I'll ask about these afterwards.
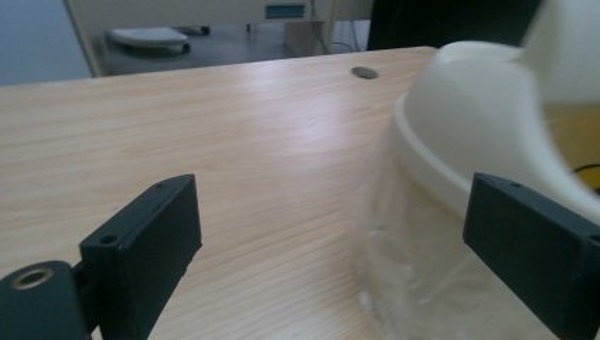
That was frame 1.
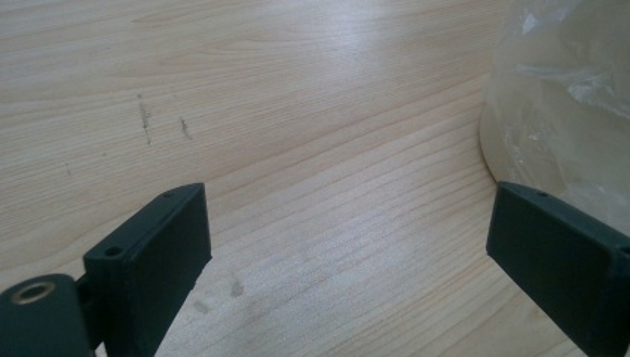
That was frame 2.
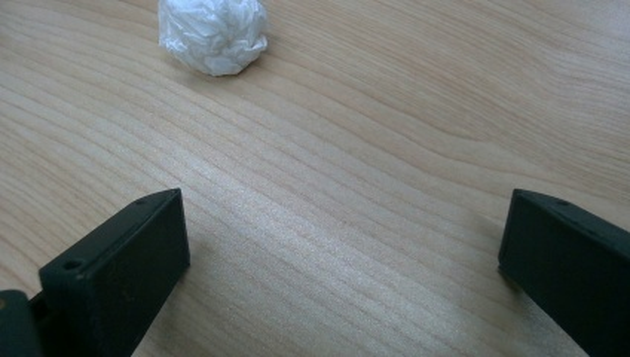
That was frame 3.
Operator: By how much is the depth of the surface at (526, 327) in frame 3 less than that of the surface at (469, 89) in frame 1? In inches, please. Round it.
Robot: 2
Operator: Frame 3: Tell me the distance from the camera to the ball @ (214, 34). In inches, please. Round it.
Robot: 4
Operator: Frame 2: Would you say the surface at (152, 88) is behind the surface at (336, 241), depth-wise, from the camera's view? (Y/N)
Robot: Y
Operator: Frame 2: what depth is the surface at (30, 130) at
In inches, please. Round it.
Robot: 7
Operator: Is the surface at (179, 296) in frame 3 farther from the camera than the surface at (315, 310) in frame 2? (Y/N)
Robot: N
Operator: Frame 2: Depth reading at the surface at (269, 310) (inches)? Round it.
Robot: 6
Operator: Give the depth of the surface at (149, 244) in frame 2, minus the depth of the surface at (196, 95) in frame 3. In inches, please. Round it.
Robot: -2
